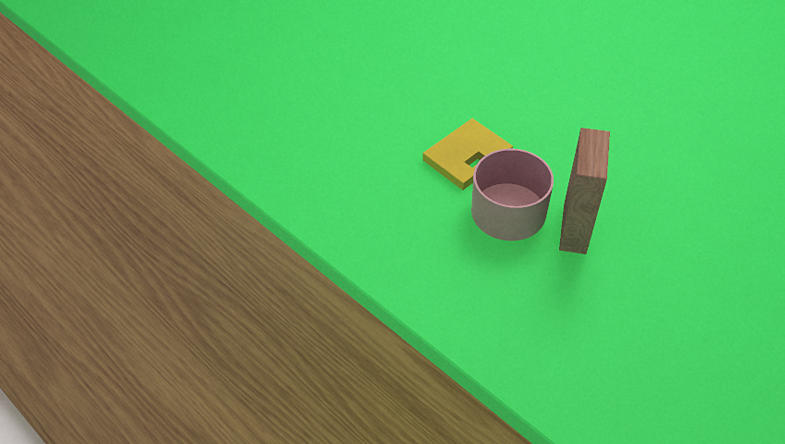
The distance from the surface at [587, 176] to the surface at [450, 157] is 20 centimetres.
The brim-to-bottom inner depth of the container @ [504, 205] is 5 centimetres.
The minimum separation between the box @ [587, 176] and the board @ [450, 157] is 9 centimetres.
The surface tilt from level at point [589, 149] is 0°.
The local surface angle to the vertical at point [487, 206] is 0°.
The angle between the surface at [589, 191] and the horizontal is 90°.
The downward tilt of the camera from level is 51°.
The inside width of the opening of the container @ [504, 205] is 8 centimetres.
